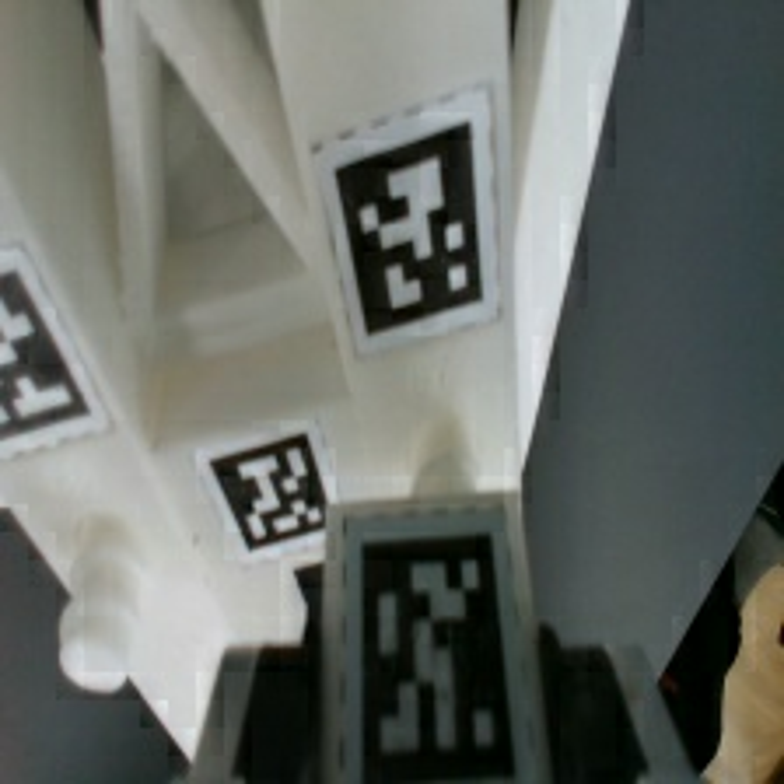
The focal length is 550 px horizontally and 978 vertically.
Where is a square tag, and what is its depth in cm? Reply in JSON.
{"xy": [411, 201], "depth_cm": 8.8}
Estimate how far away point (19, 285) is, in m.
0.090
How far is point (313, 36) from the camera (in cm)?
7.6
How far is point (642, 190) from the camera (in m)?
0.214
